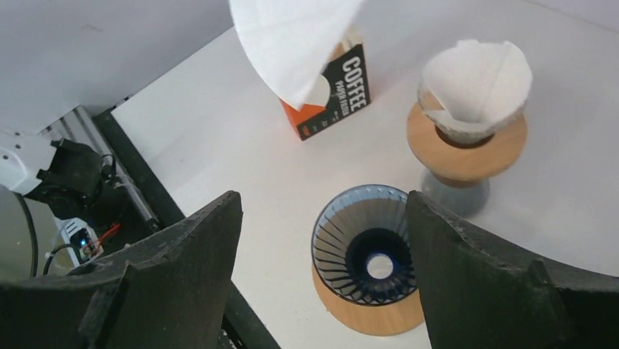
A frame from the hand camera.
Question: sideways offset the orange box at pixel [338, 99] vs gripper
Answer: Right 1.9 centimetres.

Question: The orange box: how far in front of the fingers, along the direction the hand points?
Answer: 33.9 centimetres.

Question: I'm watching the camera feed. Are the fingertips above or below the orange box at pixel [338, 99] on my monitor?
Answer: Below.

